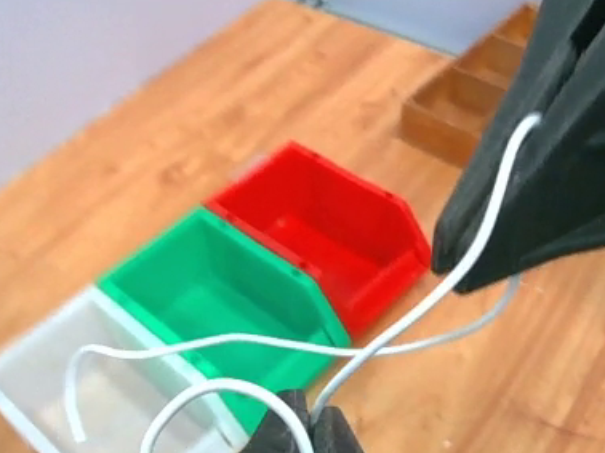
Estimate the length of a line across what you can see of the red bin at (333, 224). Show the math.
Actual size ≈ 18.1 cm
Edge pixels: (263, 165), (403, 291)
Size in the image = √((403 - 263)² + (291 - 165)²) = 188 px
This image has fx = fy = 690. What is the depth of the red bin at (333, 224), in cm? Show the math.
Depth = focal length × actual size / size in the image = 690 × 18.1 / 188 = 66.4 cm
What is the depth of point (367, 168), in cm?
76.2
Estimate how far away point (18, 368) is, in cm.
54.6
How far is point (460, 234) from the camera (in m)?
0.133
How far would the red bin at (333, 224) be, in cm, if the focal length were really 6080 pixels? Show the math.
Depth = focal length × actual size / size in the image = 6080 × 18.1 / 188 = 585.4 cm
